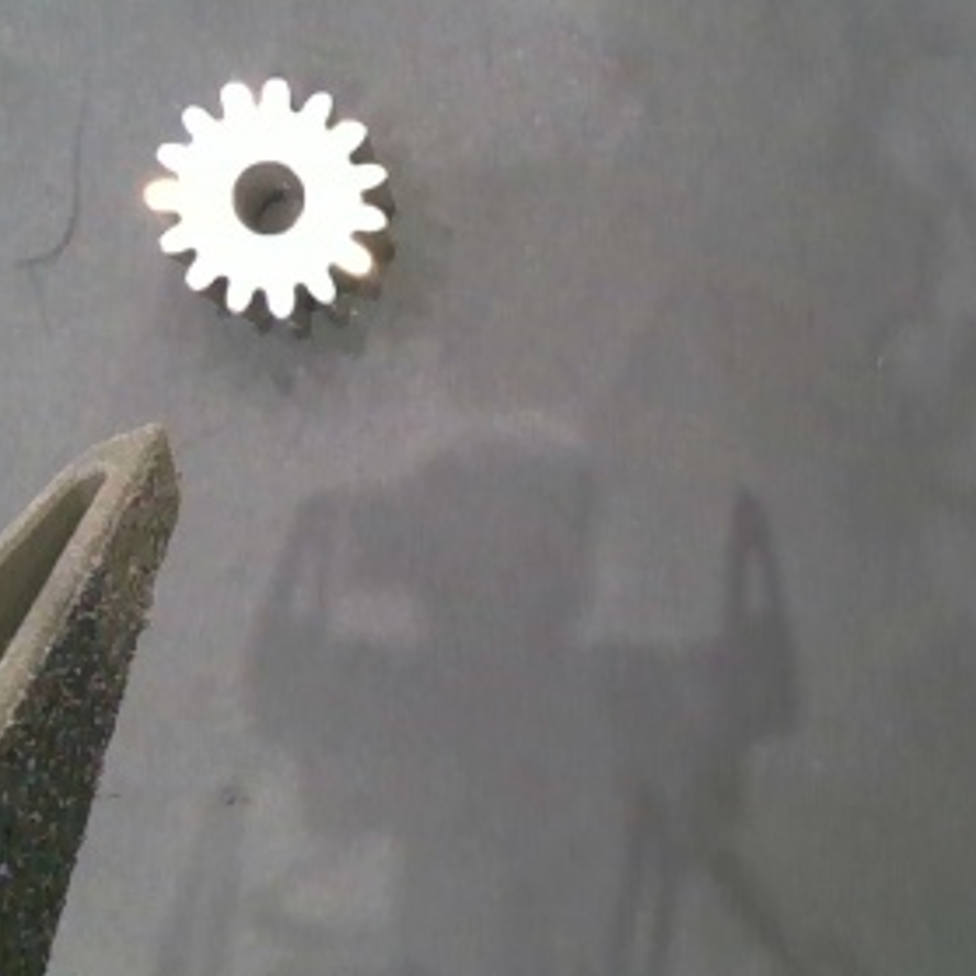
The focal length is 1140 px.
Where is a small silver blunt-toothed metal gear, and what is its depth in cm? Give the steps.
Pixel: (264, 190)
Edge pixels: (220, 114), (330, 302)
Apparent span = √((330 - 220)² + (302 - 114)²) = 218 px
Physical span ≈ 4.5 cm
Distance = focal length × physical span / apparent span = 1140 × 4.5 / 218 = 23.5 cm
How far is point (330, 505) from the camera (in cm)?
27.4
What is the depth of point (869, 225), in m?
0.274
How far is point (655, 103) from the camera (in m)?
0.271
